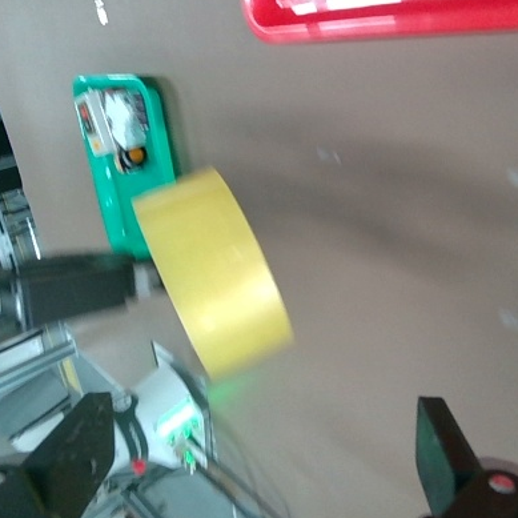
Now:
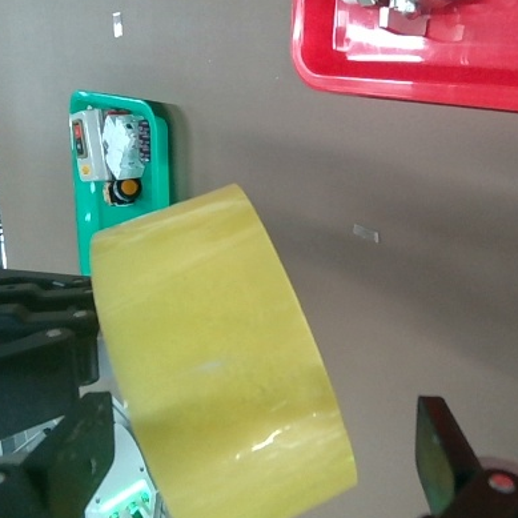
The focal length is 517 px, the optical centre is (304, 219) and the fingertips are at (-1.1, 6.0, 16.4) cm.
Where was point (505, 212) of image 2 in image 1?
[426, 119]
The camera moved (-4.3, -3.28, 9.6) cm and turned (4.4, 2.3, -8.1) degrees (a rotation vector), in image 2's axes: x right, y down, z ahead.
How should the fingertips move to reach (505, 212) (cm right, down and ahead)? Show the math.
In image 1: (426, 119)
Lens distortion: small
Without the rotation = (426, 119) rotated by (-4.4, -2.3, 8.1) degrees = (413, 177)
Disparity in x = 413 - 505 = -92 px
Pixels from centre = 413 - 304 = 109 px
Depth = (focal length * move right - pixels from centre * move ahead) / disparity = (517 * (-4.3) - 109 * 9.6) / (-92) = (-2223.1 - 1046.4) / (-92) = -3269.5 / (-92) = 35.5 cm
Right of the camera = (x - centre x) * depth / focal length = (505 - 304) * 35.5 / 517 = 13.8 cm
Down from the camera = (y - centre y) * depth / focal length = (212 - 219) * 35.5 / 517 = -0.5 cm
From the fingertips = (right, down, depth) - fingertips = (13.8, -0.5, 35.5) - (-1.1, 6.0, 16.4) = (14.9, -6.5, 19.1) cm
Would closing now pinch that exact spot? no
